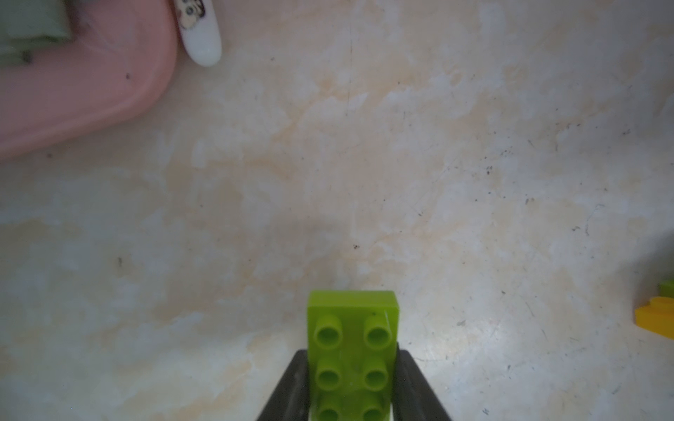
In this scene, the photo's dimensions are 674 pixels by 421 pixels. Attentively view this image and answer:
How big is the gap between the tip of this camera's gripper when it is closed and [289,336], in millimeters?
36

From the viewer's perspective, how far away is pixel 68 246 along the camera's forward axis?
0.360 feet

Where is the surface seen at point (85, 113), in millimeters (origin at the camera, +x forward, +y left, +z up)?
(99, 109, 43)

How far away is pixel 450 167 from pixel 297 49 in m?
0.090

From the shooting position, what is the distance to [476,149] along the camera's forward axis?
0.385 feet

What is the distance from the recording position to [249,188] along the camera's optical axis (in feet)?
0.370

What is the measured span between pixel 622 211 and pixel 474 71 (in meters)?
0.104

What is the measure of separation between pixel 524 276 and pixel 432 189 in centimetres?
6.6

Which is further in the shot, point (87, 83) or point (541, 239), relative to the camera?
point (541, 239)

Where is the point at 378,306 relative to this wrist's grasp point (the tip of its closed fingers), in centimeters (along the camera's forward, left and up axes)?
(-1.7, -1.1, 2.5)

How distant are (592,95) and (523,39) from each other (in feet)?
0.145

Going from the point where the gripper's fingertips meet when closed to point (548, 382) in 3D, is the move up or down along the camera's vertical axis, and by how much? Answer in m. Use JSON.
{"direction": "down", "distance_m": 0.030}

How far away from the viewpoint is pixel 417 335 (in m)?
0.122

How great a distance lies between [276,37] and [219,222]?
85 mm

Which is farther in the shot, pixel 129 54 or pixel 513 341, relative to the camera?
pixel 513 341

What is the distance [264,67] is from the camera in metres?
0.109

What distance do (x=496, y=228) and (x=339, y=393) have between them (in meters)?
0.103

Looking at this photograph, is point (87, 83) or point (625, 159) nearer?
point (87, 83)

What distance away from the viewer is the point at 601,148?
0.121m

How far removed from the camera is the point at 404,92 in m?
0.114

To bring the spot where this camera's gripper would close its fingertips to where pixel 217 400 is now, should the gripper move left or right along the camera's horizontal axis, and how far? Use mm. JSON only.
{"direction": "left", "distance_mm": 65}

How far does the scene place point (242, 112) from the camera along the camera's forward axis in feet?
0.361

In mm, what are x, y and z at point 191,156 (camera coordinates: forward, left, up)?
(110, 72, 29)

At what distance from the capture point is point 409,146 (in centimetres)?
11.6

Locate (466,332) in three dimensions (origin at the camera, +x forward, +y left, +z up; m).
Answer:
(0.123, -0.063, -0.053)
